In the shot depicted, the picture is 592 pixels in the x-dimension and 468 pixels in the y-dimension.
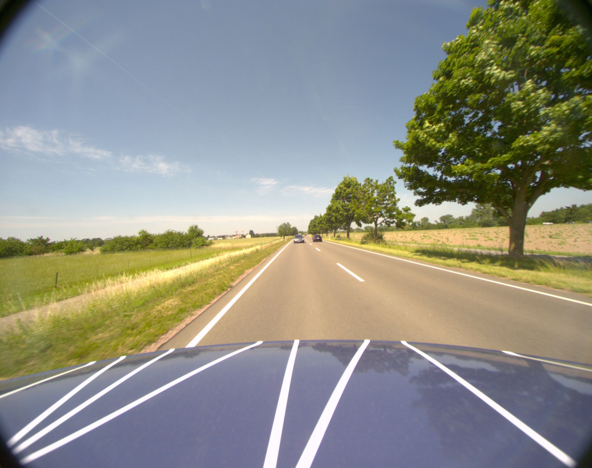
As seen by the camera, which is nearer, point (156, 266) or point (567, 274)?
point (567, 274)

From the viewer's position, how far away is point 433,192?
11.9 meters

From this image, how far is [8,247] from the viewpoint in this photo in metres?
45.3

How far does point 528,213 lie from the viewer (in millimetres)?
8654

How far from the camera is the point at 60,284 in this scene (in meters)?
12.7

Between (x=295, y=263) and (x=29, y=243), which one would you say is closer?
(x=295, y=263)

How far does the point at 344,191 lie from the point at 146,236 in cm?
4571

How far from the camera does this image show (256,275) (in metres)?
8.57

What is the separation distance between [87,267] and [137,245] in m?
33.3

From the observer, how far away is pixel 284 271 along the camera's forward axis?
30.8ft

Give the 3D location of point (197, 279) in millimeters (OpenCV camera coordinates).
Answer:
(-4108, 1772, 8541)

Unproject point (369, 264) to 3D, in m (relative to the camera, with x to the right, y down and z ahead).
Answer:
(3.75, 1.45, 10.76)

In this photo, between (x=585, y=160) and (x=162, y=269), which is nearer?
(x=585, y=160)

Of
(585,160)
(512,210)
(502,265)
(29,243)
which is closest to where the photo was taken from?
(585,160)

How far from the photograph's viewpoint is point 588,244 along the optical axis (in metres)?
19.8

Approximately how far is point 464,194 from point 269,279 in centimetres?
1113

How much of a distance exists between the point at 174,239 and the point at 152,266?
2960 centimetres

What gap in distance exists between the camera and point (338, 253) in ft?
54.0

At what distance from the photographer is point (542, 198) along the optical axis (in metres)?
8.52

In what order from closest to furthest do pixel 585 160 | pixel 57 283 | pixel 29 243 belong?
pixel 585 160 → pixel 57 283 → pixel 29 243

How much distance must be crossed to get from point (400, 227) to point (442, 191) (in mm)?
14929

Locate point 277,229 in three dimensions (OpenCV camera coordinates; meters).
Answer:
(-7.51, -2.43, 78.59)

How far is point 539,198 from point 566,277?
152 inches
